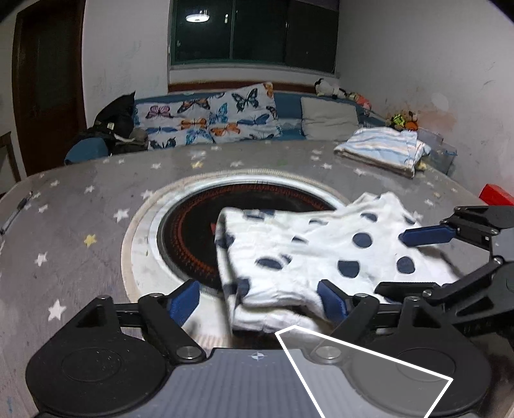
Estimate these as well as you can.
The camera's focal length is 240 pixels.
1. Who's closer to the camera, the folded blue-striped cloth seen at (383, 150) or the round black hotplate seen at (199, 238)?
The round black hotplate is closest.
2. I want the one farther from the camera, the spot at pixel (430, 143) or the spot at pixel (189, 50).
The spot at pixel (189, 50) is farther.
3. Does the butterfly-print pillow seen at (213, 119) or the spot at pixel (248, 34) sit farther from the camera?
It would be the spot at pixel (248, 34).
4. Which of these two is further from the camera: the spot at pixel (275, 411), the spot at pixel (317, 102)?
The spot at pixel (317, 102) is further away.
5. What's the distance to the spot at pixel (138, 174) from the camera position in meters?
Maybe 0.39 m.
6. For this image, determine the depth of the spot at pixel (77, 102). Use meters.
It's about 1.43 m away.
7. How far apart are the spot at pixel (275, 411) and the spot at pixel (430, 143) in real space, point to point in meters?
They're about 2.00 m apart.
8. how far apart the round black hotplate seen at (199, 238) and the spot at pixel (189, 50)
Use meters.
It's about 2.71 m.
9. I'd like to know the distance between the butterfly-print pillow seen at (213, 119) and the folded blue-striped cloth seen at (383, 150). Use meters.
Estimated: 1.51 m.
